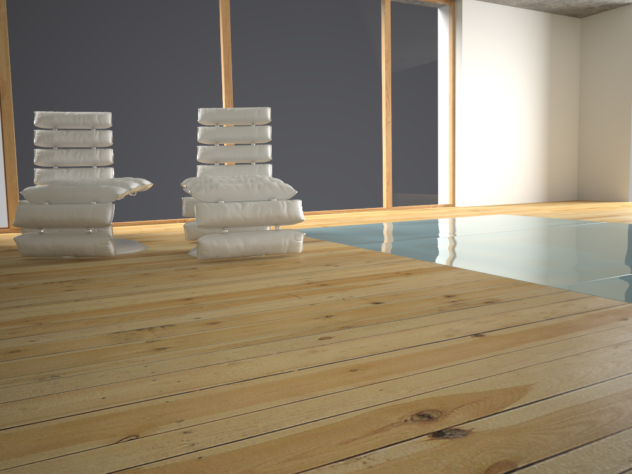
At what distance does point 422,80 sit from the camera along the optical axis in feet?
21.0

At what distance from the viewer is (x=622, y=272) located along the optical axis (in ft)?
7.50

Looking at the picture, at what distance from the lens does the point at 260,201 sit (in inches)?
112

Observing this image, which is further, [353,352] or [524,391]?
[353,352]

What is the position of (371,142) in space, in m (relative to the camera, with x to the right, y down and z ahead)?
(0.62, -0.87, 6.12)

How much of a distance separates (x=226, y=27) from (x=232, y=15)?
142 mm

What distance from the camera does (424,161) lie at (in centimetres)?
649

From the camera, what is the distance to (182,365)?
4.18 feet

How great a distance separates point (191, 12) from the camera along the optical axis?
16.7ft

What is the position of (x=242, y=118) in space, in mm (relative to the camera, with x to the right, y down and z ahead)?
(-571, -794, 4268)

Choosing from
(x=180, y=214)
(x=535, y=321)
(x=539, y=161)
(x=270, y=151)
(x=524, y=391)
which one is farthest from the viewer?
(x=539, y=161)

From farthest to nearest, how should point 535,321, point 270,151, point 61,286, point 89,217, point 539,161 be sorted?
point 539,161, point 270,151, point 89,217, point 61,286, point 535,321

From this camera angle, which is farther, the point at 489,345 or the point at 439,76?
the point at 439,76

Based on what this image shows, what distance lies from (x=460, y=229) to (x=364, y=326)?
271 centimetres

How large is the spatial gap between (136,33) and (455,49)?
3696 millimetres

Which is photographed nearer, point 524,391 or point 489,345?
point 524,391

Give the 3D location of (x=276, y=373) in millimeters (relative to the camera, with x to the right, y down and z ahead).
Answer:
(-87, 338, 1211)

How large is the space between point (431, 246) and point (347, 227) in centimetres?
129

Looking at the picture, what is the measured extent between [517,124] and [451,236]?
3.93 metres

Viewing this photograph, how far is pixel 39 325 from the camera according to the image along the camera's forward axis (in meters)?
1.64

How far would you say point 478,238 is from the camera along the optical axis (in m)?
3.52

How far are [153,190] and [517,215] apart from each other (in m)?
3.45

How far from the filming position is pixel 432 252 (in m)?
2.97
